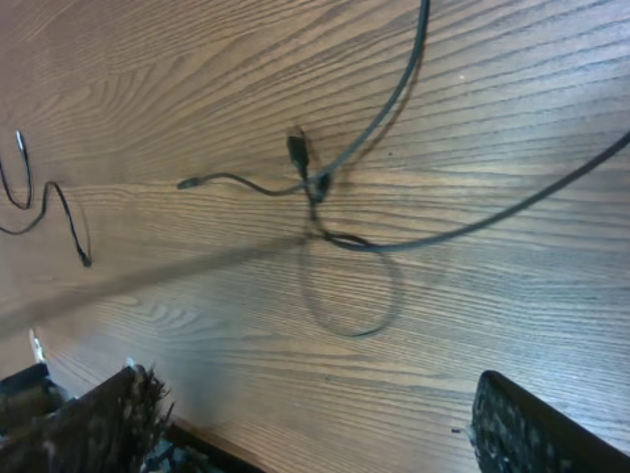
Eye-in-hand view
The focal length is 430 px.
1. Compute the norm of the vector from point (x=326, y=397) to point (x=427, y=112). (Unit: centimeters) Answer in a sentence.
Taking depth into account, point (x=326, y=397) and point (x=427, y=112) are 28.9 cm apart.
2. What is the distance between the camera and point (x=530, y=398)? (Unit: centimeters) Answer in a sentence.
Point (x=530, y=398) sits 7.7 cm from the camera.
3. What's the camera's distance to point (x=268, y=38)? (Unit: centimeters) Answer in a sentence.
Point (x=268, y=38) sits 34.5 cm from the camera.
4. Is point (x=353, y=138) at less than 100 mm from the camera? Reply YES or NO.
NO
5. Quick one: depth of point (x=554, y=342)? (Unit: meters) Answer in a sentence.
Point (x=554, y=342) appears at a camera distance of 0.278 m.
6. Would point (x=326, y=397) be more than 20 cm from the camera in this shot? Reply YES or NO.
YES
